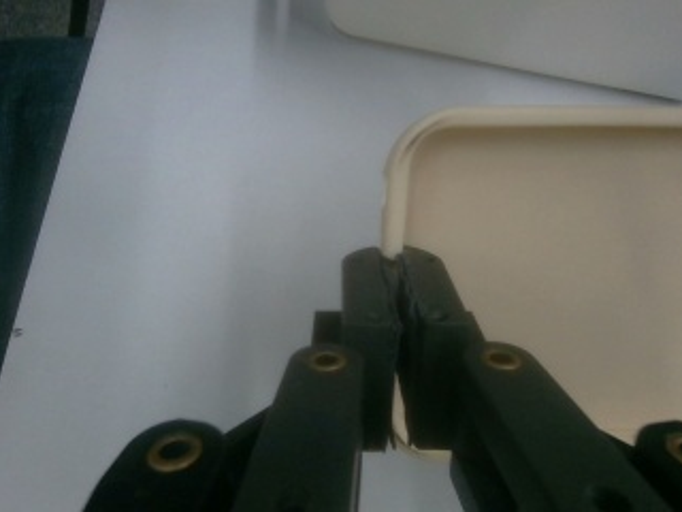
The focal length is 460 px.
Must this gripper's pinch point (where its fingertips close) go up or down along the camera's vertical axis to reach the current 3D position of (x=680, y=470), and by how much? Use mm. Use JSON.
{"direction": "down", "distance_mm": 18}

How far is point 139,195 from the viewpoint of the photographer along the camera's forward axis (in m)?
0.20

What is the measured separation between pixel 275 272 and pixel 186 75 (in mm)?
113

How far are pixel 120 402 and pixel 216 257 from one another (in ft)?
0.21

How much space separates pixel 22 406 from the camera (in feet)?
0.50

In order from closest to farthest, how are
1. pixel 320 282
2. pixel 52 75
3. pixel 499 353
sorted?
pixel 499 353 < pixel 320 282 < pixel 52 75

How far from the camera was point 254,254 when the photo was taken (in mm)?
194

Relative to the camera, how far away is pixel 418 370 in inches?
3.05

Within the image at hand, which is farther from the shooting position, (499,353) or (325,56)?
(325,56)

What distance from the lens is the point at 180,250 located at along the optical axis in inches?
7.38

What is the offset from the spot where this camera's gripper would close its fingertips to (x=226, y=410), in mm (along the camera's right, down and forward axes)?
(-51, 48, 53)

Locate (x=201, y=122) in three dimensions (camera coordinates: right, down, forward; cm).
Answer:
(-6.5, -6.2, 21.8)

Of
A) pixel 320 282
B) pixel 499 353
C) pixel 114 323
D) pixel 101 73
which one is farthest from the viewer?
pixel 101 73

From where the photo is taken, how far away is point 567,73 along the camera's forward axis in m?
0.28

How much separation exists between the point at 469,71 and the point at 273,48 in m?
0.12

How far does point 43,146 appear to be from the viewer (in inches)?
9.21

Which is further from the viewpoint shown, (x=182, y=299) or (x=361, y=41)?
(x=361, y=41)

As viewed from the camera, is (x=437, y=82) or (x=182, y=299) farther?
(x=437, y=82)

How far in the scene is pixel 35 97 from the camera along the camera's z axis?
24.2cm

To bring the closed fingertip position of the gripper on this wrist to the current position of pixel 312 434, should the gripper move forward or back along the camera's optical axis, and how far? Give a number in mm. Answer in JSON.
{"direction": "back", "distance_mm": 56}

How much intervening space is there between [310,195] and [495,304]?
0.351 ft

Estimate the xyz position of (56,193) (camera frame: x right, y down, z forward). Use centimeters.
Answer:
(-11.4, -2.5, 18.7)

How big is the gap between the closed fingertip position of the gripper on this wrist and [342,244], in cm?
9.4

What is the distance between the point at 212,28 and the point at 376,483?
0.760 ft

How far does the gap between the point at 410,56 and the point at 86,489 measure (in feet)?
0.85

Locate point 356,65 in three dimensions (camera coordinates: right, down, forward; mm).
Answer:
(9, -106, 257)

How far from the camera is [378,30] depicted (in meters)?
0.26
